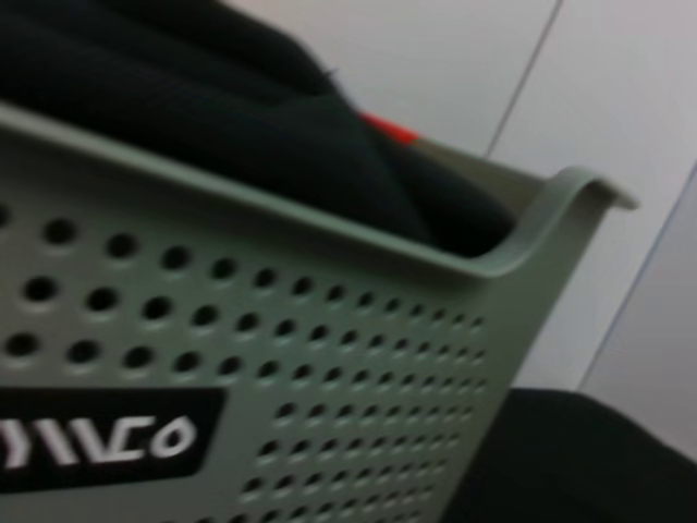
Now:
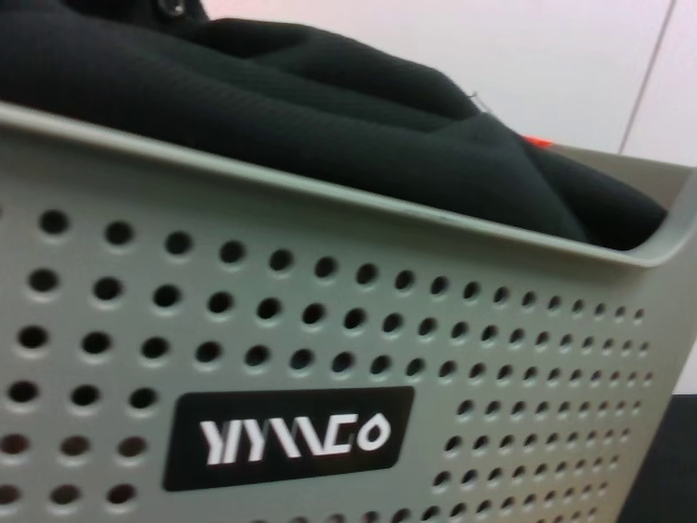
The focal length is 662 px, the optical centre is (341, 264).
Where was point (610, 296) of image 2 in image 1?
[450, 303]
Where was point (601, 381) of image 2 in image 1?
[434, 387]
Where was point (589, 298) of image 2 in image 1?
[429, 303]
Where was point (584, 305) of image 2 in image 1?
[423, 310]
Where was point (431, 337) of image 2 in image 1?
[251, 334]
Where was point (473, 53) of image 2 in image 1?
[355, 27]
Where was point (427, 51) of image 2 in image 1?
[308, 16]
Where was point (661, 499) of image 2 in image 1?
[483, 488]
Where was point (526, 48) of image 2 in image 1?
[409, 31]
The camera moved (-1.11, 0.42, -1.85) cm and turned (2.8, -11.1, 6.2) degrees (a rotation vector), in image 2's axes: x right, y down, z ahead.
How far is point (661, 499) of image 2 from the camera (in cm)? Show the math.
Same point in image 1: (483, 488)
Lens distortion: small
With the camera's turn undone = (483, 488) rotated by (-2.8, 11.1, -6.2) degrees = (657, 516)
Parallax in y = 516 - 499 = 17 px
Pixels from centre = 516 - 264 = 252 px
Depth = (focal length * move down - pixels from centre * move ahead) / parallax = (662 * 0.42 - 252 * (-1.85)) / 17 = (278.04 - (-466.2)) / 17 = 744.24 / 17 = 43.8 cm
